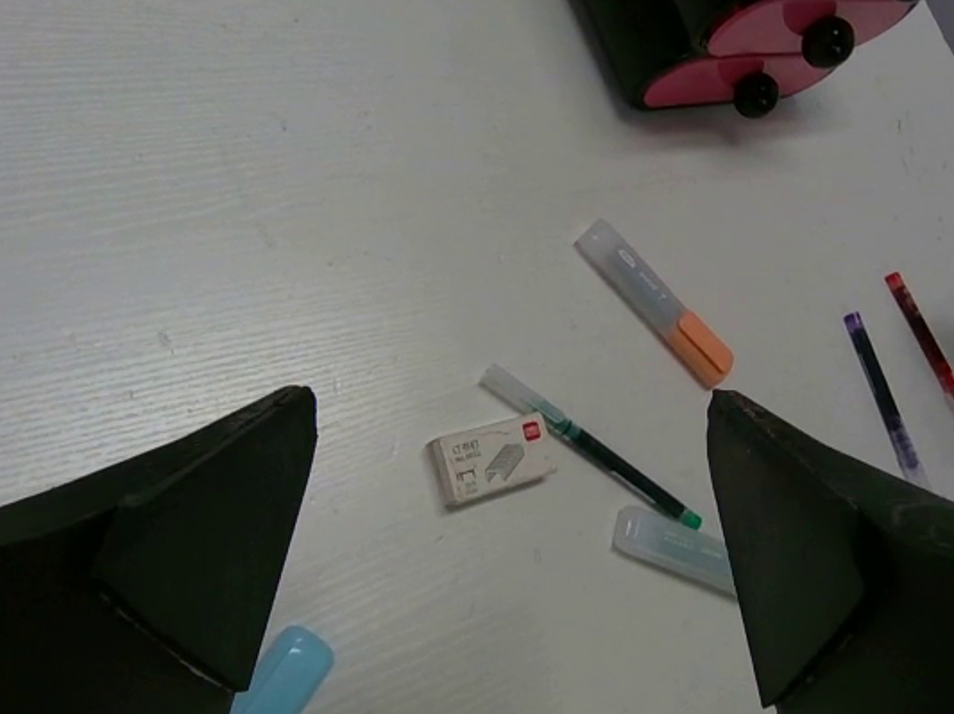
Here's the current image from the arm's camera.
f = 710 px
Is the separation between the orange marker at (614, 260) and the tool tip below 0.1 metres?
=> nope
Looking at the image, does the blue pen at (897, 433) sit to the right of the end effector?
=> yep
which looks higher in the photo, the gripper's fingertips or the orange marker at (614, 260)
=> the orange marker at (614, 260)
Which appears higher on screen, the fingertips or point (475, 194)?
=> point (475, 194)
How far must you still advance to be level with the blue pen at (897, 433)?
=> 0.164 metres
